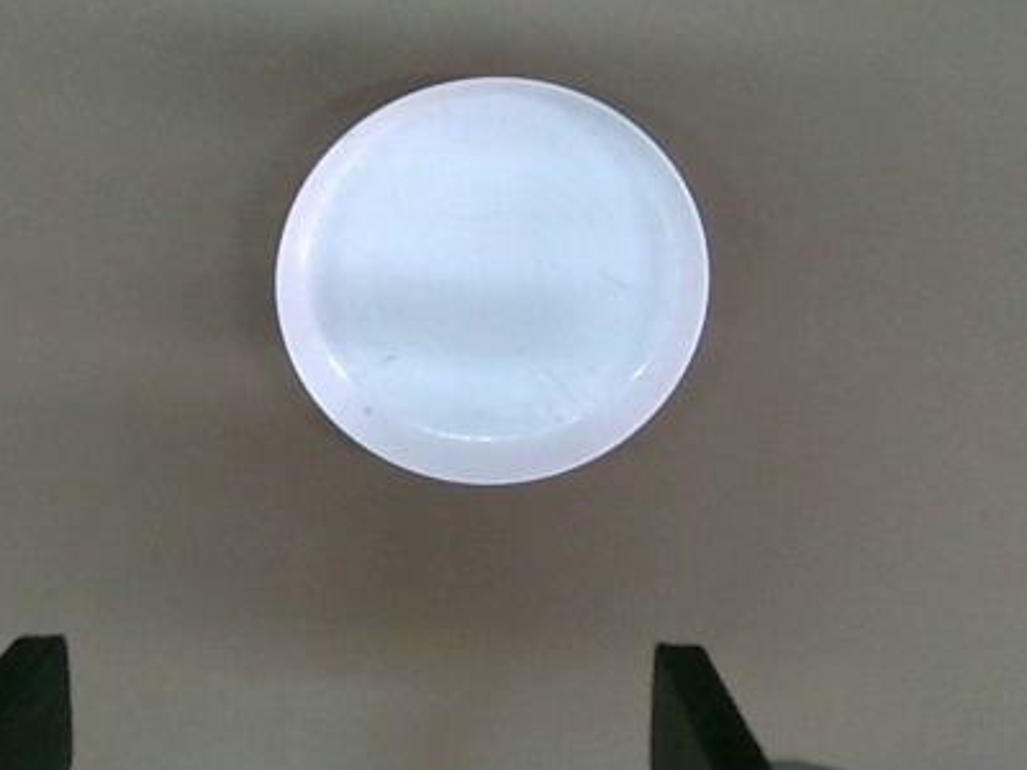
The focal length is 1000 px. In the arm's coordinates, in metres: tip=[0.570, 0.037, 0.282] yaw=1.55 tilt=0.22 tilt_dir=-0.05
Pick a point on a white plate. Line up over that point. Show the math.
White plate: pixel (494, 263)
Where the gripper would land: (407, 231)
Gap right in the picture ≈ 0.037 m
Gap up in the picture ≈ -0.014 m
Picture right, in the arm's axes = (cos(yaw), sin(yaw)) = (cos(1.55), sin(1.55)) = (0.021, 1.000)
Picture up, in the arm's axes = (-sin(yaw), cos(yaw)) = (-1.000, 0.021)
Move = gap right · picture right + gap up · picture up = 0.037 · (0.021, 1.000) + (-0.014) · (-1.000, 0.021) = (0.015, 0.037) m
Goal = tip + move = (0.570, 0.037) + (0.015, 0.037) = (0.585, 0.074) m
Length of the move = √(0.015² + 0.037²) = 0.040 m
Lined up to begin with (within 0.02 m)? 0.040 ≥ 0.02, so no
